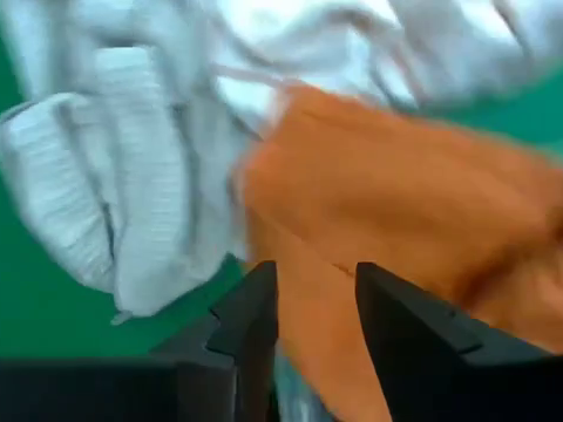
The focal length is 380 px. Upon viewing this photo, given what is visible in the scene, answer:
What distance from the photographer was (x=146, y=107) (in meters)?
0.23

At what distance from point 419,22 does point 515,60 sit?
0.06 metres

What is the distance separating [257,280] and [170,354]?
0.113 feet

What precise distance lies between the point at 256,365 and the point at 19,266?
0.33m

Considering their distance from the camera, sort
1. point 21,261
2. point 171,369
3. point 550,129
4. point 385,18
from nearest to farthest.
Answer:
point 171,369, point 385,18, point 550,129, point 21,261

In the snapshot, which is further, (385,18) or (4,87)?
(4,87)

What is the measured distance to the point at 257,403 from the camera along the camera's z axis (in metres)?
0.07

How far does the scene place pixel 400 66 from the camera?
21.2 centimetres

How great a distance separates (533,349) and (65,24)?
0.892 ft

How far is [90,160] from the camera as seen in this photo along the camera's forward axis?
0.24 m

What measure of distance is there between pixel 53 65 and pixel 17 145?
5.4cm

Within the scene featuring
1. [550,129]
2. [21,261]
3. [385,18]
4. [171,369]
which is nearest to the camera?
[171,369]

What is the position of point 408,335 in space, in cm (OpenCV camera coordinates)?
(2.6, 2.5, 7.6)

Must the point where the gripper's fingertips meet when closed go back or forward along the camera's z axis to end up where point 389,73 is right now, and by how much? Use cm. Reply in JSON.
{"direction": "forward", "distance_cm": 10.7}

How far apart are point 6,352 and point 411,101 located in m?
0.39

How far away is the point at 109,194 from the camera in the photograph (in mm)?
251

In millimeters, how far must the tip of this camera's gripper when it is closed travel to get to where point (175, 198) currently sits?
160

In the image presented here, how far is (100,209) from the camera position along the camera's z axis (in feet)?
0.84

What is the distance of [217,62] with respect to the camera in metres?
0.22

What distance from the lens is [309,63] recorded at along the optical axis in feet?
0.67

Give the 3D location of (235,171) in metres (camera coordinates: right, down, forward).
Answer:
(-0.029, -0.024, 0.236)

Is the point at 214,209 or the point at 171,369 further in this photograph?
the point at 214,209

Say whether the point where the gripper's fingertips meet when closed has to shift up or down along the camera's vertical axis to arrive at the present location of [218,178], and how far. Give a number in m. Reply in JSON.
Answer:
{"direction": "up", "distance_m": 0.040}

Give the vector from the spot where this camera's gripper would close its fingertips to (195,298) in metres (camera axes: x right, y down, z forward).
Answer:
(-0.082, 0.051, 0.197)

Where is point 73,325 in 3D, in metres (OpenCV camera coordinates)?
(-0.179, 0.098, 0.326)

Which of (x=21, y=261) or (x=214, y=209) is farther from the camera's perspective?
(x=21, y=261)

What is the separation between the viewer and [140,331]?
317 millimetres
